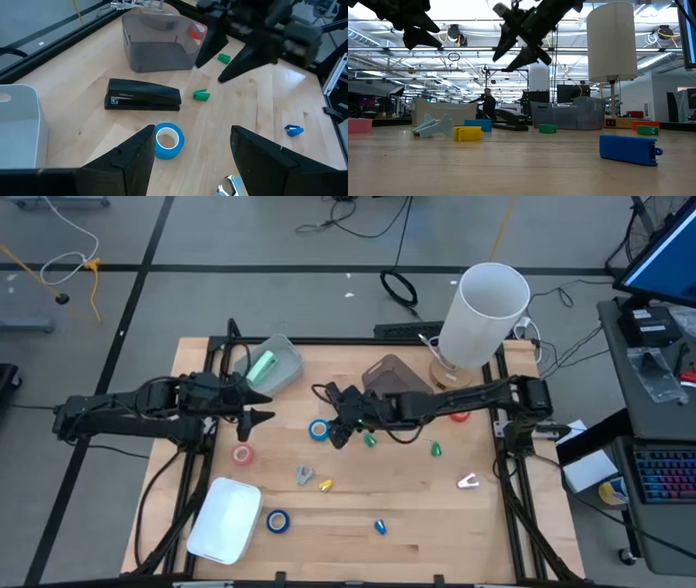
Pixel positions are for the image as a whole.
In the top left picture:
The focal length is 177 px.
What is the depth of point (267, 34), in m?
0.203
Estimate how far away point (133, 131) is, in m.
0.333
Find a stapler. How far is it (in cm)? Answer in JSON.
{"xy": [142, 94], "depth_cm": 33.5}
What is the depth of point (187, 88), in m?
0.443
